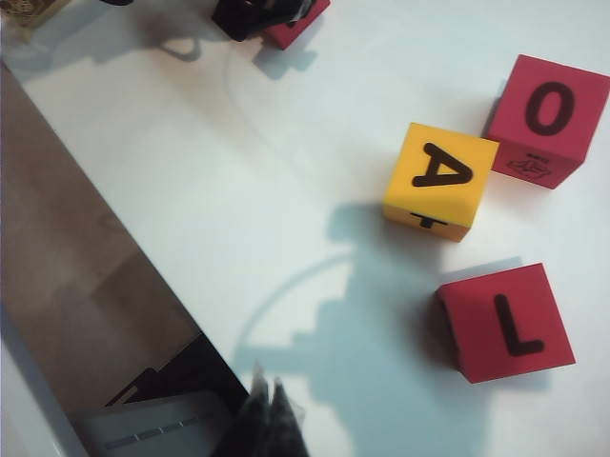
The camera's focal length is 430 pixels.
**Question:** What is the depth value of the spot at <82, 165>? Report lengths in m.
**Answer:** 0.354 metres

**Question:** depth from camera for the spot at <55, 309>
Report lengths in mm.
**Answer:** 1231 millimetres

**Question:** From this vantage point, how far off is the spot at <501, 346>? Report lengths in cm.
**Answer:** 21.7 centimetres

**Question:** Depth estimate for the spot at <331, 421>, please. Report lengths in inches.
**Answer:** 10.8 inches

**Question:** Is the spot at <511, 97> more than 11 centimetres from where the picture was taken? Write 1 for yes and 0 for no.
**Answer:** 1

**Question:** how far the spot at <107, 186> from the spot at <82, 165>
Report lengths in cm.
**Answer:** 3.2 centimetres

